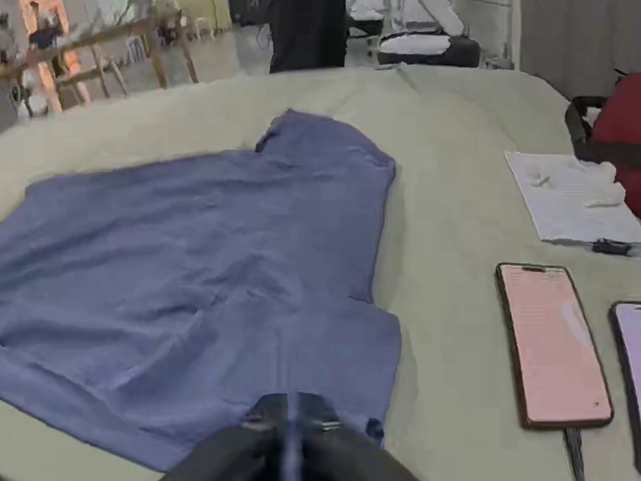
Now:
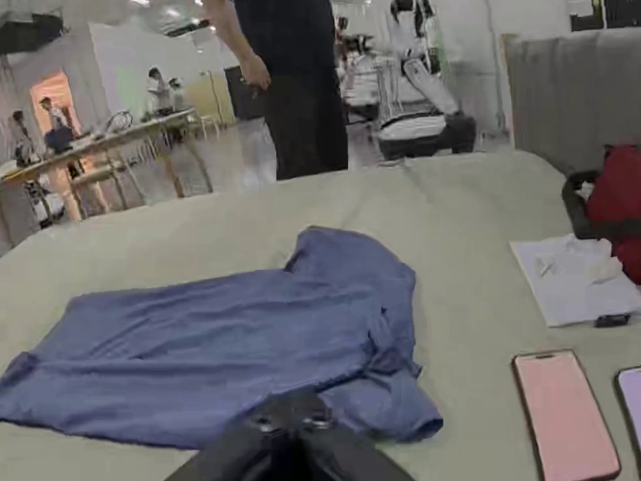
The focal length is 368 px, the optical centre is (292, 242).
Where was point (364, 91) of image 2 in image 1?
[369, 6]
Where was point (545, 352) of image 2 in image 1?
[535, 265]
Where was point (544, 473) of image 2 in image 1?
[526, 405]
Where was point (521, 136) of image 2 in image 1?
[526, 62]
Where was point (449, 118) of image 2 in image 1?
[453, 39]
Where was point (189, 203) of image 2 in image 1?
[169, 92]
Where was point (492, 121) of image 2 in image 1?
[498, 51]
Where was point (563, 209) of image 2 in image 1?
[565, 131]
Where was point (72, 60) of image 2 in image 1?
out of view
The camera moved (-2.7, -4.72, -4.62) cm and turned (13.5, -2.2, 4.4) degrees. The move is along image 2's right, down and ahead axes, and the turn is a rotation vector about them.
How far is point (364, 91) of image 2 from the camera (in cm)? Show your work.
In image 1: (369, 6)
Lens distortion: too large to triangulate
Estimated depth ≈ 480.5 cm
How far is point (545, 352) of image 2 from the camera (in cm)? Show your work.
In image 1: (535, 265)
Lens distortion: too large to triangulate
Estimated depth ≈ 33.7 cm
